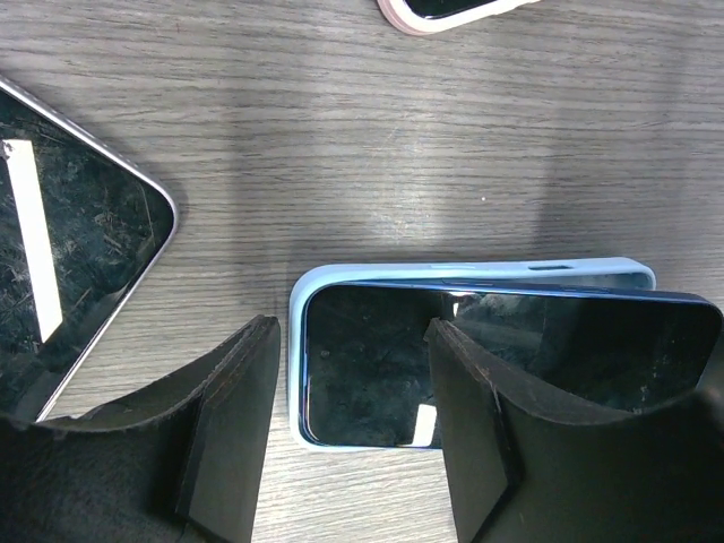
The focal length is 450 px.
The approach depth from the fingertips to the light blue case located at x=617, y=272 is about 2.8 centimetres.
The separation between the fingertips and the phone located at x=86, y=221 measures 8.6 centimetres.
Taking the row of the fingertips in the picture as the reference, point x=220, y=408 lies below it.
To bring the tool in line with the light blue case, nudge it right.
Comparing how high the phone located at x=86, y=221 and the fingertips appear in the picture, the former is higher.
